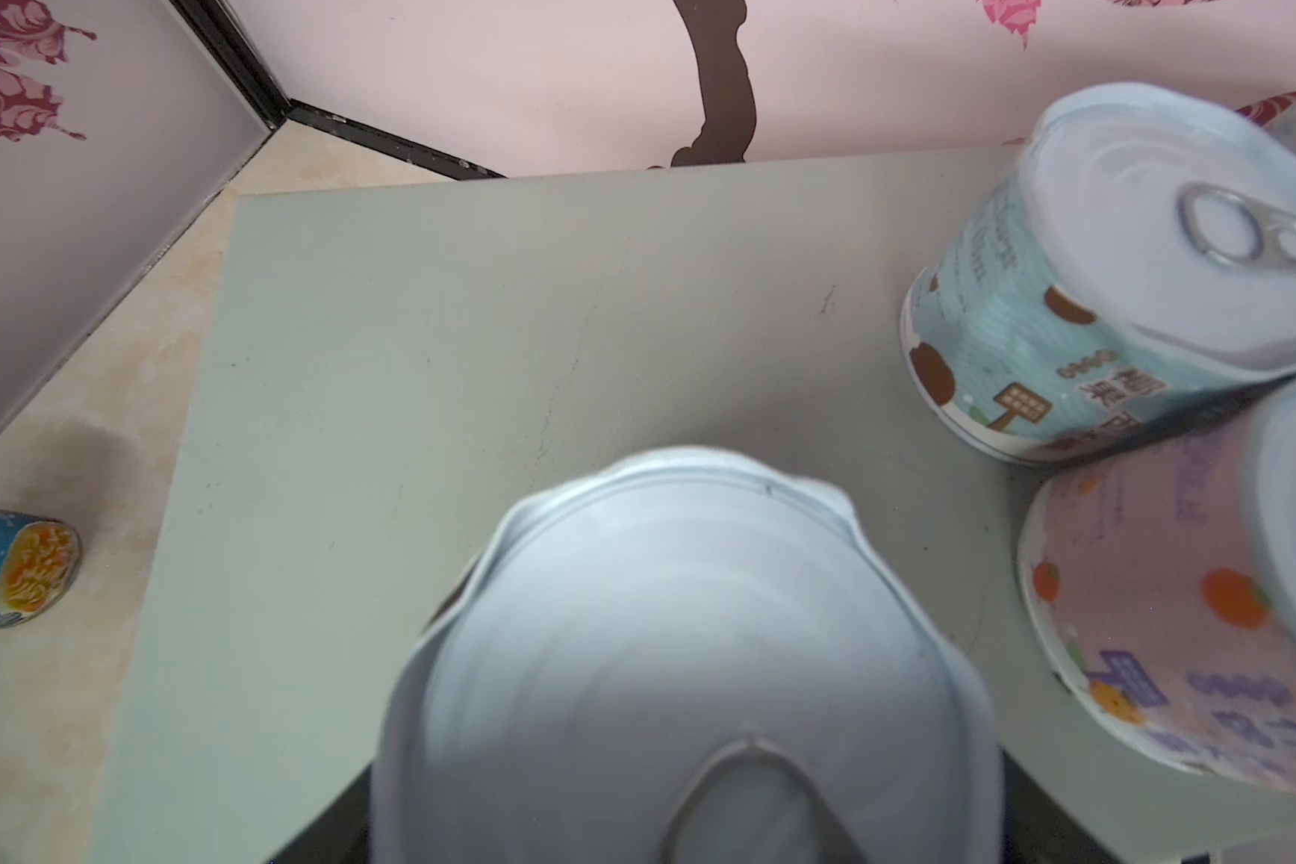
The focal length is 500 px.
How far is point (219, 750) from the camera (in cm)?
11.2
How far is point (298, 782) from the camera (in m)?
0.111
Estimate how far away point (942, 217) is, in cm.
18.5
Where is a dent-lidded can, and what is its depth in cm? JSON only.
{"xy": [1223, 576], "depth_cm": 8.9}
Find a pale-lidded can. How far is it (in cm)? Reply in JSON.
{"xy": [1153, 274], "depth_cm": 10.7}
